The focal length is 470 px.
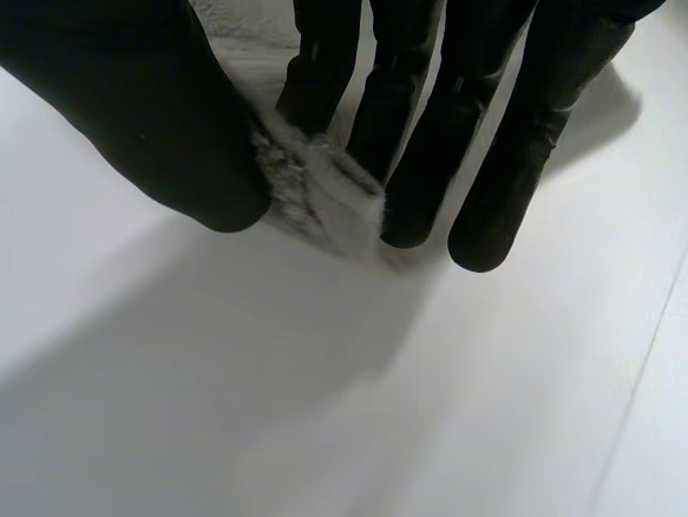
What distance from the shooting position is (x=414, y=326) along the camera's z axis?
19.1cm

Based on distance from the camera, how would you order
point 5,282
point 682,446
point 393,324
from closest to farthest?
point 5,282 < point 393,324 < point 682,446

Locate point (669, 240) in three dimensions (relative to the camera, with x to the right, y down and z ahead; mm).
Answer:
(216, -12, 309)

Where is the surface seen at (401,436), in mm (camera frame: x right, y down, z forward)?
(21, 64, 169)

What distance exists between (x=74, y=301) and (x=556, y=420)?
0.647ft

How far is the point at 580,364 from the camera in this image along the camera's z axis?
0.732ft

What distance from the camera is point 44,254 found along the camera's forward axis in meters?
0.159

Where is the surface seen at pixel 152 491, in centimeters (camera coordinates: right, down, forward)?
(-6.0, 7.3, 14.4)

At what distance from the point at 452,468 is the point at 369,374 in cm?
4.5

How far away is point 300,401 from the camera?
16.7 cm

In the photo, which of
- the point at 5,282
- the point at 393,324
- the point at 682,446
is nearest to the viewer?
the point at 5,282

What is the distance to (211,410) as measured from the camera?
153 mm

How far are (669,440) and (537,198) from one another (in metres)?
0.138

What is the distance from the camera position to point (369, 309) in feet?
0.609

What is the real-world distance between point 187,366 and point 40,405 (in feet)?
0.152

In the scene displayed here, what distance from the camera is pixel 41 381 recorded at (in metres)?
0.147

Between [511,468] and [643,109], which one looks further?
[643,109]

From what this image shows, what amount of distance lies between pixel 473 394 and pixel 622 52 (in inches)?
15.88

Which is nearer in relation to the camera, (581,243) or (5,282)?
(5,282)

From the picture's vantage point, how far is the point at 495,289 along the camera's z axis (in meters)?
0.220

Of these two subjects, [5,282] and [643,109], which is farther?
[643,109]

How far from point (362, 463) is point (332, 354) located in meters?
0.040

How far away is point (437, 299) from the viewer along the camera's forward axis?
0.203m
